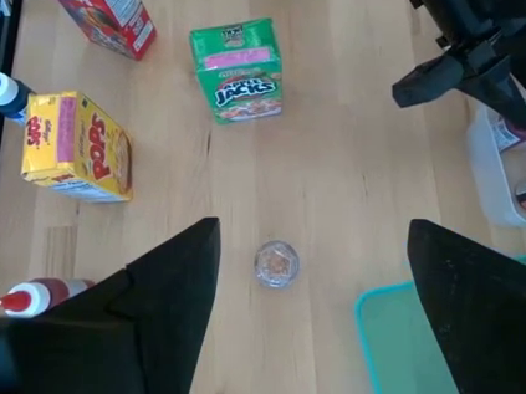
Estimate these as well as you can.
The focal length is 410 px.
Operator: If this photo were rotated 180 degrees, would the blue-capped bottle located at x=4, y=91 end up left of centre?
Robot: No.
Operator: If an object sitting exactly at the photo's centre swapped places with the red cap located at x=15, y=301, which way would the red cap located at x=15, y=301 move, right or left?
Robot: Right.
